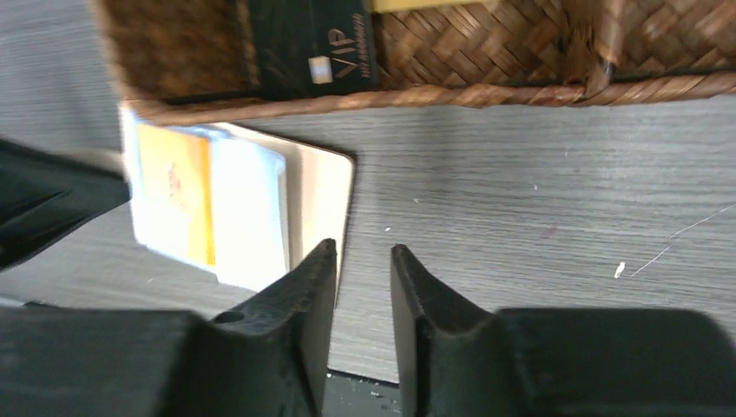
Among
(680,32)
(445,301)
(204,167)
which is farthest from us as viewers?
(204,167)

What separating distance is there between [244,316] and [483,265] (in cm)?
14.5

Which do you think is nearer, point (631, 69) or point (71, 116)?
point (631, 69)

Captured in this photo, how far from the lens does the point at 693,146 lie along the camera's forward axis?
14.7 centimetres

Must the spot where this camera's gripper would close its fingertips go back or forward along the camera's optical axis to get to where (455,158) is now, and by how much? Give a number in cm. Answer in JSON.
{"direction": "forward", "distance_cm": 3.0}

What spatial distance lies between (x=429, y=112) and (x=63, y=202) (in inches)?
8.43

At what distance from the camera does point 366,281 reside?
221mm

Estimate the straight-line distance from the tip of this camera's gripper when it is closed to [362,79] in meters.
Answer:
0.07

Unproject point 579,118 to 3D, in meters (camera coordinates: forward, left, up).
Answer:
(0.156, -0.088, 0.038)

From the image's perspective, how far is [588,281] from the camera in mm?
178

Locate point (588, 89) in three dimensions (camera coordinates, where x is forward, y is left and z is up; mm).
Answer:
(83, -49, 27)

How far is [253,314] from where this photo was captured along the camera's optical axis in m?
0.08

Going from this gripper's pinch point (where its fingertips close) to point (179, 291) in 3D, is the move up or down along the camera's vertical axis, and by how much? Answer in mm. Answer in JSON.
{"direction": "down", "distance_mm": 45}

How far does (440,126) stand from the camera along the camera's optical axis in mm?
177

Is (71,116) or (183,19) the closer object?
(183,19)

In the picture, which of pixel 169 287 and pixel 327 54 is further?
pixel 169 287

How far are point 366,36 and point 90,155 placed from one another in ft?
0.74

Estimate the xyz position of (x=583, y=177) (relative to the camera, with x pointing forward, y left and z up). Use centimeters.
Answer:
(16.4, -9.4, 1.4)

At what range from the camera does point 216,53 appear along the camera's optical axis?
0.17 m

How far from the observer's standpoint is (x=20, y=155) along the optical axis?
0.650 feet

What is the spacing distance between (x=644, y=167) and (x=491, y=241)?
0.233 feet

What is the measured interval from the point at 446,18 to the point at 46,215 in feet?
0.79

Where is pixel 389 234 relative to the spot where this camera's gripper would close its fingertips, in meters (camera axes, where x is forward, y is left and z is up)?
(0.056, -0.014, 0.003)

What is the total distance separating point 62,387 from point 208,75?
163mm

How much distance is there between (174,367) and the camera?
3.3 centimetres

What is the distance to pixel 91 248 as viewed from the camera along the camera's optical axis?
11.87 inches

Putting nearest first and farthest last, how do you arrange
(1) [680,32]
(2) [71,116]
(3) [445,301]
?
(3) [445,301], (1) [680,32], (2) [71,116]
